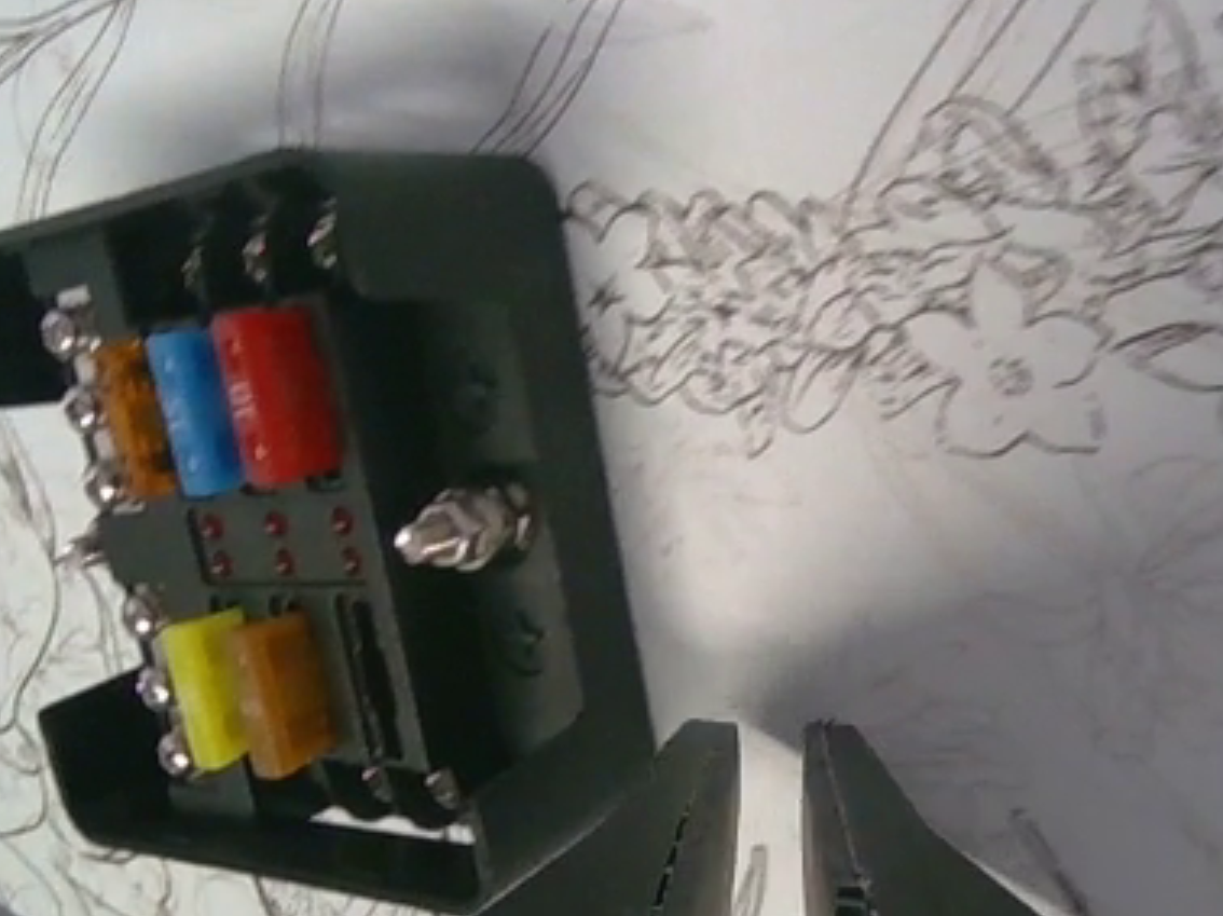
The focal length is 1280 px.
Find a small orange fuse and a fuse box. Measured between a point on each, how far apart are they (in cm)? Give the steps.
Small orange fuse: pixel (283, 691), depth ≈ 15.6 cm
Fuse box: pixel (305, 351), depth ≈ 14.2 cm
Difference in the image plane ≈ 4.0 cm
Depth difference = 15.6 − 14.2 = 1.4 cm
Distance = √(difference in the image plane² + depth difference²) = √(4.0² + 1.4²) = 4.2 cm
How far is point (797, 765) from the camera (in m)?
0.157
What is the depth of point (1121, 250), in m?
0.120
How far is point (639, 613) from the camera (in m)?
0.163
